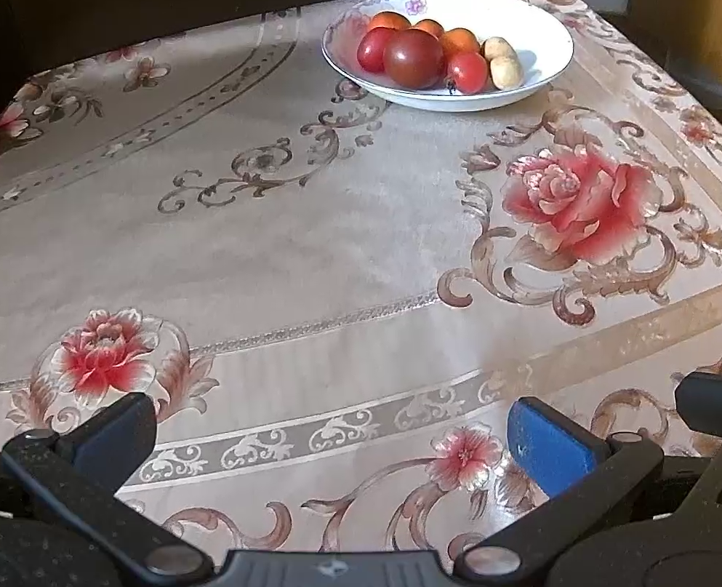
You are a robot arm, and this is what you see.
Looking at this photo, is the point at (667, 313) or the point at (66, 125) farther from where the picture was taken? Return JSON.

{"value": "point at (66, 125)"}

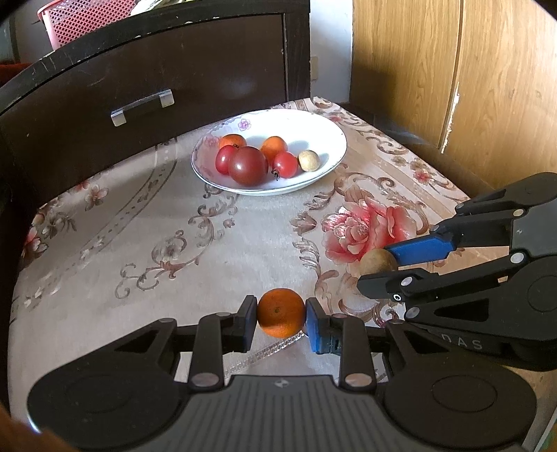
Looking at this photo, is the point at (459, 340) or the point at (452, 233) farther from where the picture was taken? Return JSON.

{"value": "point at (452, 233)"}

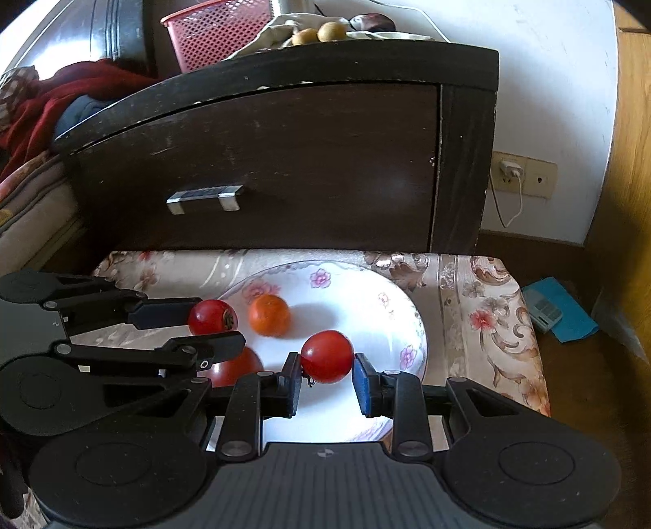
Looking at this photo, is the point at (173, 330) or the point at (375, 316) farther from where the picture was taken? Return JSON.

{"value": "point at (173, 330)"}

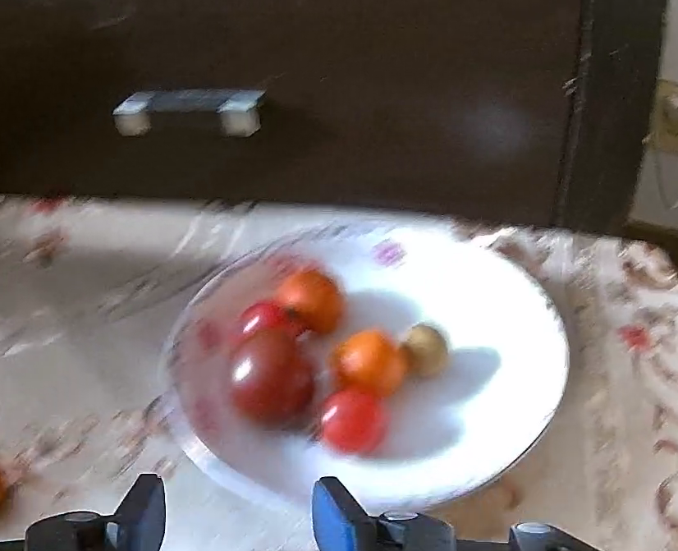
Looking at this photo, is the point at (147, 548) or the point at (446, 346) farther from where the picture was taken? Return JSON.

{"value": "point at (446, 346)"}

